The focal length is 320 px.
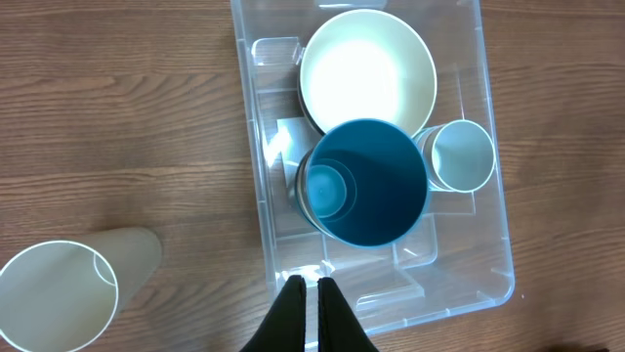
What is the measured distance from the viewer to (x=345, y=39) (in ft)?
1.350

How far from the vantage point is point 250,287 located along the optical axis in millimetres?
438

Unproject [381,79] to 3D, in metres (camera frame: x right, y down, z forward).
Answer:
(0.095, -0.137, 0.445)

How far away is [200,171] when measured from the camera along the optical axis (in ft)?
1.413

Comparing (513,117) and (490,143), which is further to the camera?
(513,117)

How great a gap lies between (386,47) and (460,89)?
0.109 meters

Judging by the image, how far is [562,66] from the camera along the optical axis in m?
0.534

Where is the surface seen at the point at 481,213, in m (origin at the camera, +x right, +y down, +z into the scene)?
(0.207, 0.045, 0.389)

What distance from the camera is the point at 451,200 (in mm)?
440

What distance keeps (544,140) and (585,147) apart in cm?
8.2

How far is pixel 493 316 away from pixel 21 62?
2.488 feet

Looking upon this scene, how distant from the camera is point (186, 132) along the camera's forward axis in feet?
1.406

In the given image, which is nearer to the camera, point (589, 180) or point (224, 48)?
point (224, 48)

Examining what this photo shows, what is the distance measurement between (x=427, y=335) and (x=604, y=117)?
484 millimetres

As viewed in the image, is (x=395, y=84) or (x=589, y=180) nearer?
(x=395, y=84)

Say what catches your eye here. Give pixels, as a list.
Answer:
- dark blue cup (376, 186)

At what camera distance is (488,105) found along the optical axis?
0.359 metres

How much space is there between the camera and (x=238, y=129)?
44.1cm
